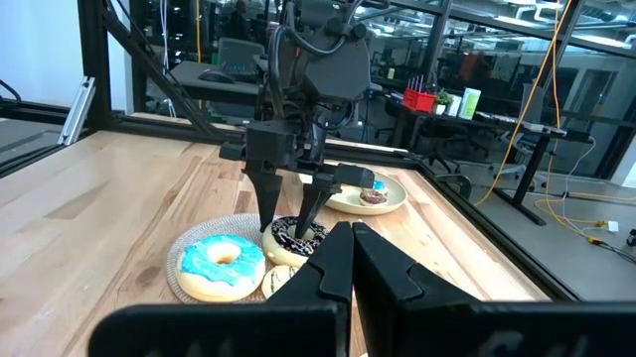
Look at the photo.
Prompt: Up or down relative to the camera picture to get the arm pointing at the donut located at (222, 262)?
Response: down

Prompt: Where does the donut located at (222, 262) sit, left or right, with respect to the gripper?
Response: left

Prompt: Distance of the tan plate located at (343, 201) from the gripper fingertips? Round it.
Response: ~44 centimeters

